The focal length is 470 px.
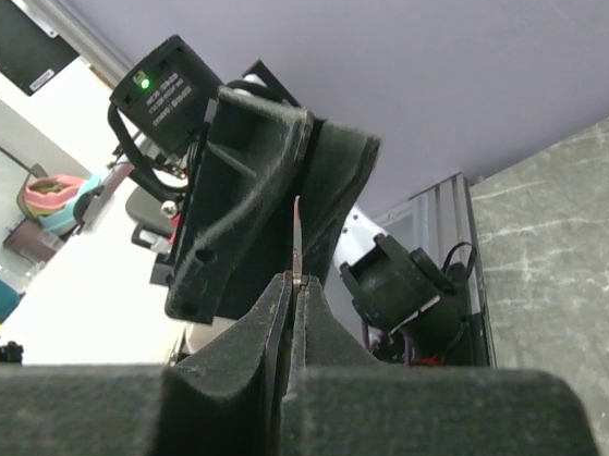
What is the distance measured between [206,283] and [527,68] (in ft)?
1.891

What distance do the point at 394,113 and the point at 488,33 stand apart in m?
0.160

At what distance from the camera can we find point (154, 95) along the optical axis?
10.25 inches

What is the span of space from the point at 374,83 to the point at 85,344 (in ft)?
8.008

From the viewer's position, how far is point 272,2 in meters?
0.610

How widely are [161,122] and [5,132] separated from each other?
10.102 feet

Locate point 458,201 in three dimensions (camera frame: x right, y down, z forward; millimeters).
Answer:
(225, -38, 687)

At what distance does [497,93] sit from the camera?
63.4 centimetres

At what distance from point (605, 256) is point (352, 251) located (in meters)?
0.254

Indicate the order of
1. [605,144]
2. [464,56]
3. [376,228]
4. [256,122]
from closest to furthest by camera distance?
[256,122]
[376,228]
[605,144]
[464,56]

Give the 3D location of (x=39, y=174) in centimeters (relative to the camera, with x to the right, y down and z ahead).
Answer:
(-162.5, -32.8, 292.4)

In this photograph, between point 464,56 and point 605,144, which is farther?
point 464,56

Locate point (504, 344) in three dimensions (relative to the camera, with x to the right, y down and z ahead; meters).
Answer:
(0.205, 0.119, 0.477)

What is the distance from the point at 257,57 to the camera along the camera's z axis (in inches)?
26.04

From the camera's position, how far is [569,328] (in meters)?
0.440

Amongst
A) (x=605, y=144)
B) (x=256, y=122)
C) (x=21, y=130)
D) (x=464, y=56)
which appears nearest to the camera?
(x=256, y=122)

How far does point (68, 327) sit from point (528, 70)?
2.581 meters

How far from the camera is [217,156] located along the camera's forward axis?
18.9 cm

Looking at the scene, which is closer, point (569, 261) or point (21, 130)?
point (569, 261)

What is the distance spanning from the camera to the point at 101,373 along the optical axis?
3.4cm

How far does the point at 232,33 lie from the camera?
2.115 feet

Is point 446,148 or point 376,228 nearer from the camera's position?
point 376,228

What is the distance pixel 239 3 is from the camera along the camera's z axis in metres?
0.618
